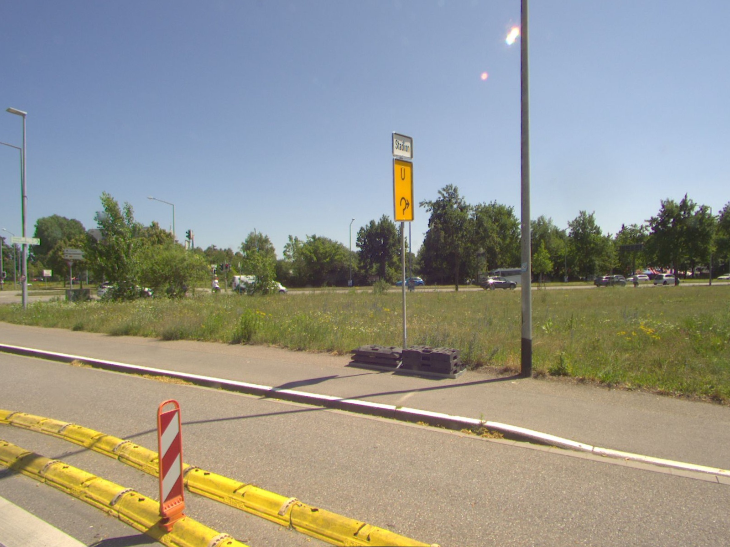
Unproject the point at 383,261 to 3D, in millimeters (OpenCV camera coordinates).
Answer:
(2858, -1761, 71119)

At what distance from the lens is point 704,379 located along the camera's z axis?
5694 mm

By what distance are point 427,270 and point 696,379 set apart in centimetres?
7401

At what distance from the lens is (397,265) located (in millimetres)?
78569

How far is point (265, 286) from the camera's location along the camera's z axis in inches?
1286

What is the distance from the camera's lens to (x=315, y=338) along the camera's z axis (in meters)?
9.17

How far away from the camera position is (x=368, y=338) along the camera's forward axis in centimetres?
931

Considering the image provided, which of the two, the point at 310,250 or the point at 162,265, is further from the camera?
the point at 310,250

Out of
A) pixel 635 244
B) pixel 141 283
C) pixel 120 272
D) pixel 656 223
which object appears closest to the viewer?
pixel 120 272

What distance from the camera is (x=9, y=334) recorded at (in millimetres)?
12548

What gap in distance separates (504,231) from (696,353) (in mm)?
66988

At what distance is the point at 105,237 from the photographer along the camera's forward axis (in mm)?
25014

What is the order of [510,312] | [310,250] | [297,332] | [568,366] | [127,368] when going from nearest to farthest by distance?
[568,366] < [127,368] < [297,332] < [510,312] < [310,250]

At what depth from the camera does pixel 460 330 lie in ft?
36.3

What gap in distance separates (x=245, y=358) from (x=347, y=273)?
67941 mm

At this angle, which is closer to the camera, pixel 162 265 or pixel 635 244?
pixel 162 265

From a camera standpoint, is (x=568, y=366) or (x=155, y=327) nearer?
(x=568, y=366)

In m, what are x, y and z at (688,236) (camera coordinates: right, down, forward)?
(37.47, -4.12, 50.84)

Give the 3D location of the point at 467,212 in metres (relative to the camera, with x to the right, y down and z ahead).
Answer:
(10.60, -6.00, 45.86)

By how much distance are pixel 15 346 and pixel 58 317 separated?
492 cm

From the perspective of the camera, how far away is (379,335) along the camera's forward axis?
9.38 m

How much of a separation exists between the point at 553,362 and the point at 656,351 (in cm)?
216

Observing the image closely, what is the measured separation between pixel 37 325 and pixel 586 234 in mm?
81859
